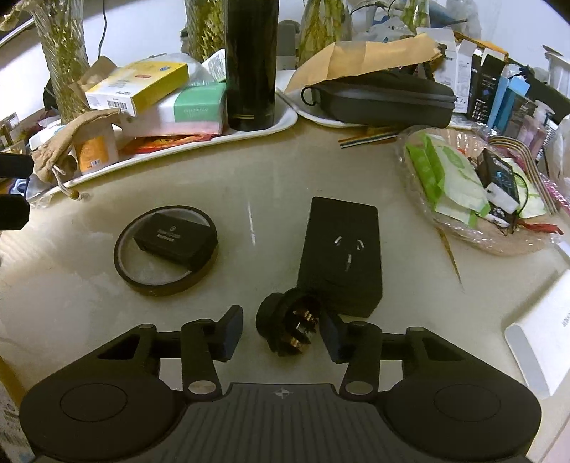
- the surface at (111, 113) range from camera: 0.222 meters
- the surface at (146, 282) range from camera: 0.181 meters
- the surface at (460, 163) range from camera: 0.216 meters
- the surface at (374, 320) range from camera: 0.172 meters
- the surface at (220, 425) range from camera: 0.044 meters
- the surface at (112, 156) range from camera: 0.254 meters
